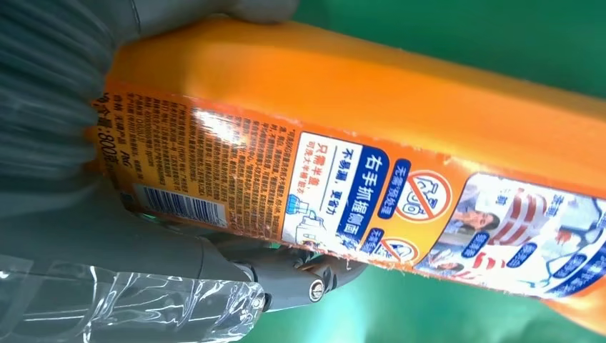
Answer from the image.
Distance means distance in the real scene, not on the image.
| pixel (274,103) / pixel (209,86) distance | 18 mm. |
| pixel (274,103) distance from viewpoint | 81 mm. |
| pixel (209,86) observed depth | 81 mm. |
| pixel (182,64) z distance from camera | 81 mm. |
